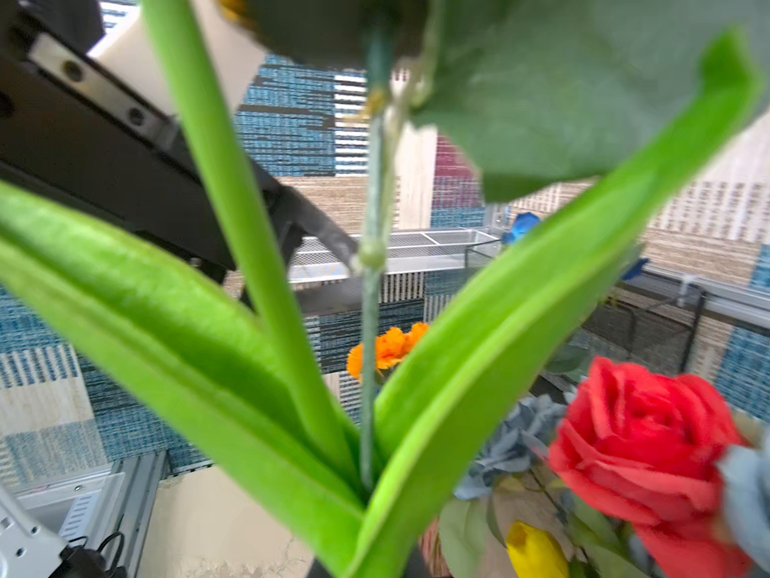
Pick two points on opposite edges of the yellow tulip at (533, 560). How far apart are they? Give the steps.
Physical size ≈ 3.3 cm
Edges: (515, 570), (561, 547)
Size in pixels = √((561 − 515)² + (570 − 547)²) = 51 px
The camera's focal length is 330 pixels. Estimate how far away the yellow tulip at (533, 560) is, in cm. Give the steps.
Depth = focal length × physical size / size in pixels = 330 × 3.3 / 51 = 21.4 cm
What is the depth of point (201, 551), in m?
0.51
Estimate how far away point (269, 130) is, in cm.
57.0
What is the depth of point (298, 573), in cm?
48.0
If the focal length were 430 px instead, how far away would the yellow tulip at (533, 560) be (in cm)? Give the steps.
Depth = focal length × physical size / size in pixels = 430 × 3.3 / 51 = 27.8 cm
